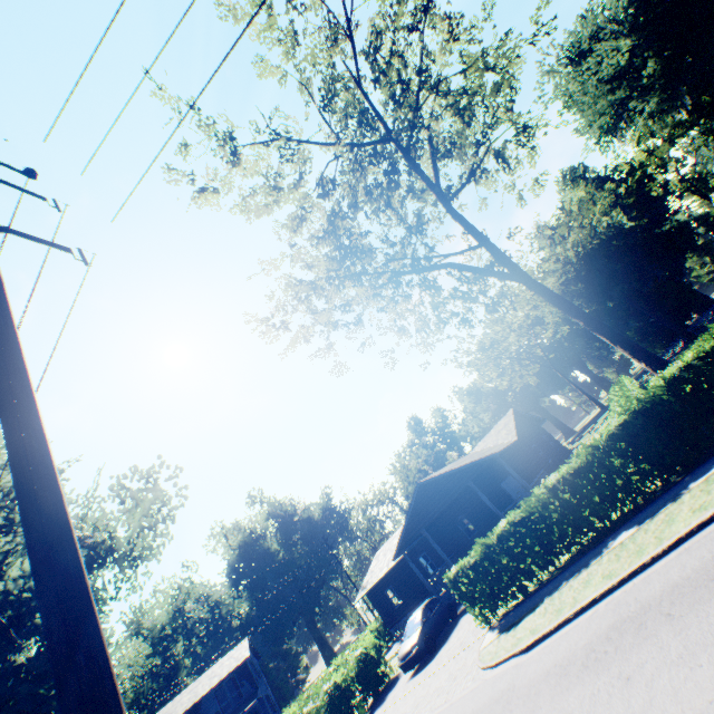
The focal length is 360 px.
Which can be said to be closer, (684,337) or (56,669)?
(56,669)

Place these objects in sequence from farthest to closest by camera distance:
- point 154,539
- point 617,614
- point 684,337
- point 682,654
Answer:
1. point 684,337
2. point 154,539
3. point 617,614
4. point 682,654

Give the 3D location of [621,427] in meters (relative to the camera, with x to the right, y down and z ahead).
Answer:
(8.51, 2.28, 11.47)

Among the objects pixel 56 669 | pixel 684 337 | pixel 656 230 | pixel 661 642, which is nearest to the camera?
pixel 56 669

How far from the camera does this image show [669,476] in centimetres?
1049

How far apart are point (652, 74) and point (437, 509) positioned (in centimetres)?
4923

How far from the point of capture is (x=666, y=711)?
464cm

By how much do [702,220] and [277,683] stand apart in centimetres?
12609

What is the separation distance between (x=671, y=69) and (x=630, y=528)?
160ft

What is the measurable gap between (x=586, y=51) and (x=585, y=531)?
174 feet

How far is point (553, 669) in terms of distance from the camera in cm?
761

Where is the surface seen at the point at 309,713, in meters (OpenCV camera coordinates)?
(-2.45, 18.41, 18.44)

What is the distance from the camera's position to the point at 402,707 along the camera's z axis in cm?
1384

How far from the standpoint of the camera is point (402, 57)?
1513 centimetres

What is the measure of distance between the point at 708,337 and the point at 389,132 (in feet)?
45.2

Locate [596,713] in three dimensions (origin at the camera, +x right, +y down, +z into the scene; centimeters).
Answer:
(375, 558, 559)

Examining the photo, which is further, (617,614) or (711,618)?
(617,614)

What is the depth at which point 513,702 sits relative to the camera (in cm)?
783

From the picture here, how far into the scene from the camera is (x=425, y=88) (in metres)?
14.0

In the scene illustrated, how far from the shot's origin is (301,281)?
717 inches

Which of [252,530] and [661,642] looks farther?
[252,530]

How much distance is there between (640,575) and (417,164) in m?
16.1

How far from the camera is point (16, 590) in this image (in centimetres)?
1171
